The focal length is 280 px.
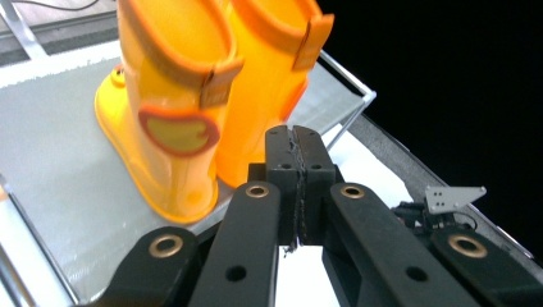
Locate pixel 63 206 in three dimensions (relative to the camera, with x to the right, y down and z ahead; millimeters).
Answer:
(-187, 47, 247)

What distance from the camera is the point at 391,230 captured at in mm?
61

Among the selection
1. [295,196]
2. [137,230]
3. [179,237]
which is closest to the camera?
[179,237]

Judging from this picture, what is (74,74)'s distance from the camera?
12.99 inches

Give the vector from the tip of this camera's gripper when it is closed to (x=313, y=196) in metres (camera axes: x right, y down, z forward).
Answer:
(0.008, 0.018, -0.021)

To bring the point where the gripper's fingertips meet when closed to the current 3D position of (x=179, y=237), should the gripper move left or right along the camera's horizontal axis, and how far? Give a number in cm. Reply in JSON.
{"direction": "left", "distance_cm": 2.5}

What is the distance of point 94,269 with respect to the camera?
0.743 ft

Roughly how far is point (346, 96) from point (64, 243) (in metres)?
0.393

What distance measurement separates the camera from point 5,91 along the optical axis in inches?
11.54

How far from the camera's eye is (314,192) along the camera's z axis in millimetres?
86

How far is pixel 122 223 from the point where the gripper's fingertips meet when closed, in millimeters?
213

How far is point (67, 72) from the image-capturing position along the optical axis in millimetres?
330

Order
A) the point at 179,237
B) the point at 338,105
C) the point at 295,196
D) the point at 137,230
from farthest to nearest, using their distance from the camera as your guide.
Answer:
the point at 338,105 > the point at 137,230 > the point at 295,196 > the point at 179,237

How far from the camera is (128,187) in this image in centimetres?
27.1

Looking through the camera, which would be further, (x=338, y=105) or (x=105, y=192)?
(x=338, y=105)

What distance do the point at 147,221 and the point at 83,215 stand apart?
55 millimetres

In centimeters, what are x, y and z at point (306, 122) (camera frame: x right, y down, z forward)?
(4.9, -4.4, 39.1)

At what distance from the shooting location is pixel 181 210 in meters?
0.236

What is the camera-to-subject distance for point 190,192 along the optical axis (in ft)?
0.714

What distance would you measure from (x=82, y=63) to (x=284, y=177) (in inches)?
14.61

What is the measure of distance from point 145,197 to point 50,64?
21.9 centimetres

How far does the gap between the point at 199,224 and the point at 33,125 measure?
0.661 feet

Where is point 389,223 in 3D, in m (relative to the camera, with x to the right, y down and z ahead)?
(0.027, 0.016, 0.063)

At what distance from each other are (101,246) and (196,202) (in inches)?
3.59

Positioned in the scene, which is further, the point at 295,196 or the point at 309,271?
the point at 309,271

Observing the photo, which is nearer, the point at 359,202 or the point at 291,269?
the point at 359,202

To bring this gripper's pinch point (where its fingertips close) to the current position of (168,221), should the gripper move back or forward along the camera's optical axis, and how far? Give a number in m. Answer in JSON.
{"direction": "forward", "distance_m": 0.150}
